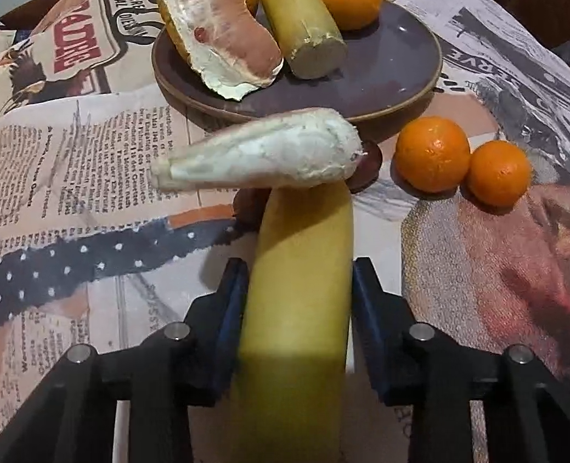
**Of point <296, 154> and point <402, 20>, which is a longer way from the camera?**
point <402, 20>

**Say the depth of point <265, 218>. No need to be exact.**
12 cm

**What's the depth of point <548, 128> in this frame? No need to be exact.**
17 cm

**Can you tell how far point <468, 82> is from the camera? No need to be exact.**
19 cm

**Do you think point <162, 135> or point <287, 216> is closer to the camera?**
point <287, 216>

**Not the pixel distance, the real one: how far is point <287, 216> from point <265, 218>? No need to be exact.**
1 cm

